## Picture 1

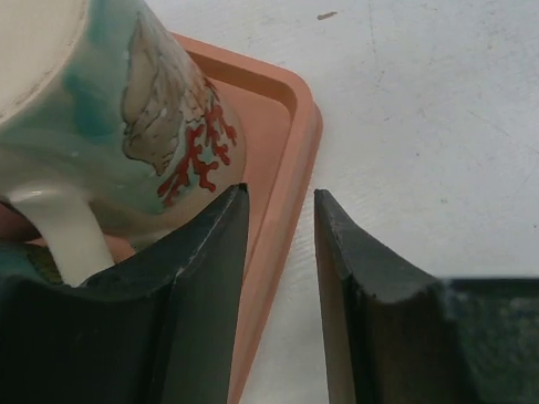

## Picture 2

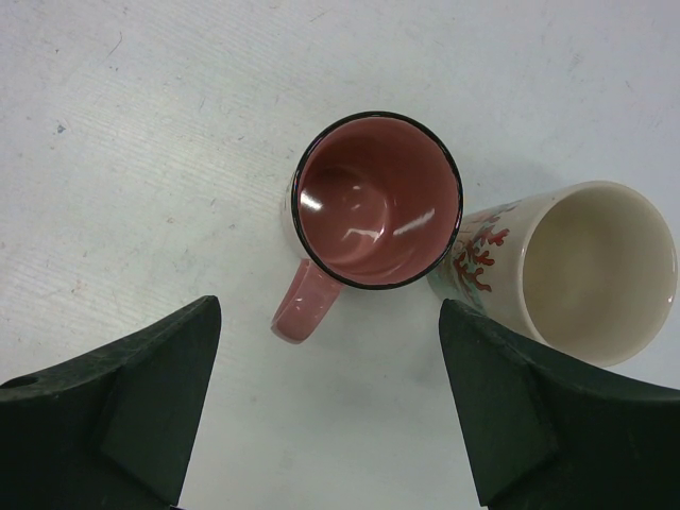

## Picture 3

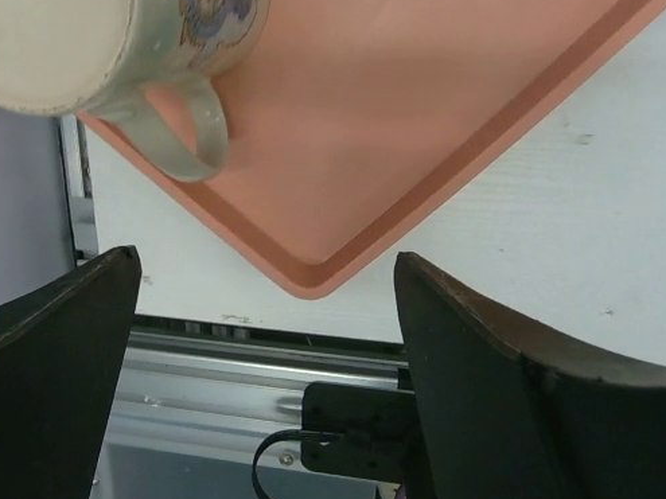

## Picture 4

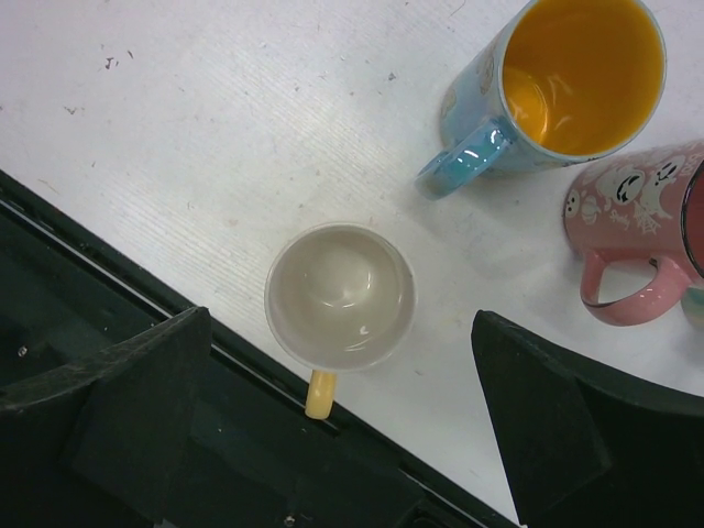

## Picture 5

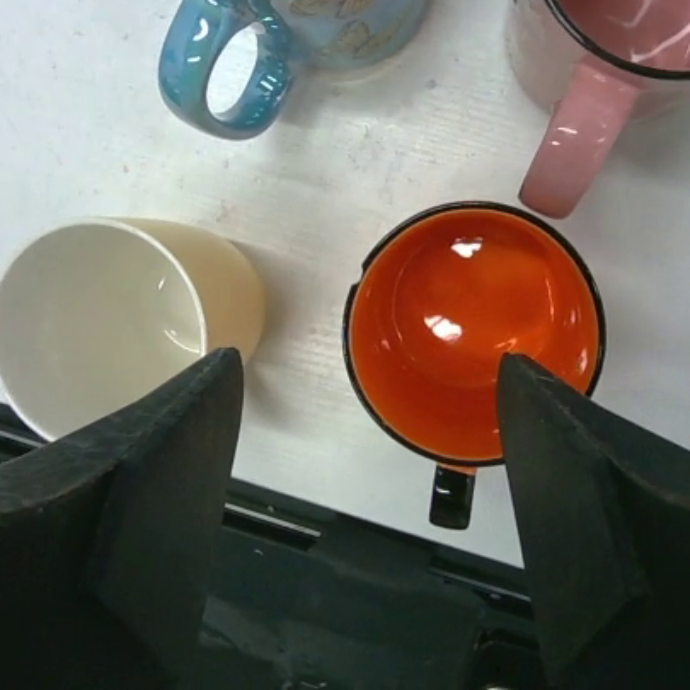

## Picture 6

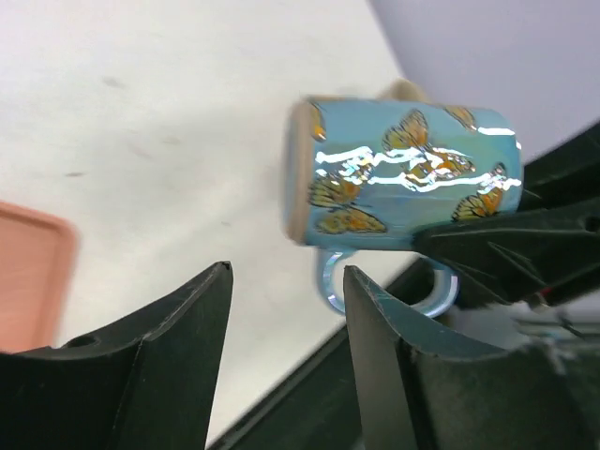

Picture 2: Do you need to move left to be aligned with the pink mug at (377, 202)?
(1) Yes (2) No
(2)
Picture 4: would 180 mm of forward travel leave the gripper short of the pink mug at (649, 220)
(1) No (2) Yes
(1)
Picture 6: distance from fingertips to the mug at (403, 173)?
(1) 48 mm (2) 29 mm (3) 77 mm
(3)
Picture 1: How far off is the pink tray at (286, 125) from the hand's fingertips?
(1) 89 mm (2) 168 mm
(1)
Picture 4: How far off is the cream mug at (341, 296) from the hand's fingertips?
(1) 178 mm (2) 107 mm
(1)
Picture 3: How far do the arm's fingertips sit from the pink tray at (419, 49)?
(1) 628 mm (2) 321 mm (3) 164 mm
(3)
